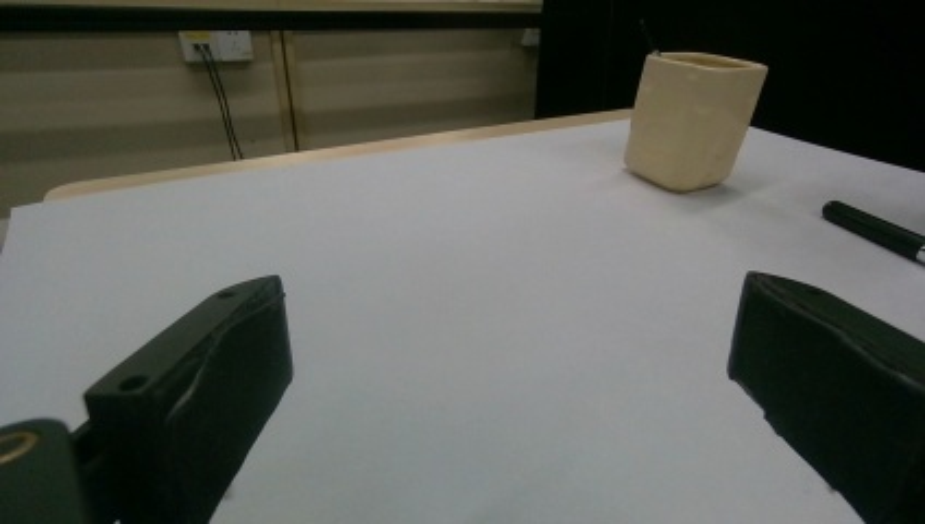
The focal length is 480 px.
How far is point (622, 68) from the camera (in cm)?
142.5
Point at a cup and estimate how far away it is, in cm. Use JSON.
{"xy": [694, 121], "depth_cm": 39.5}
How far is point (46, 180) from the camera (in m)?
1.165
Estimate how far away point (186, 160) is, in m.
1.325
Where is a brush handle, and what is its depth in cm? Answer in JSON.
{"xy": [871, 230], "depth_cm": 36.7}
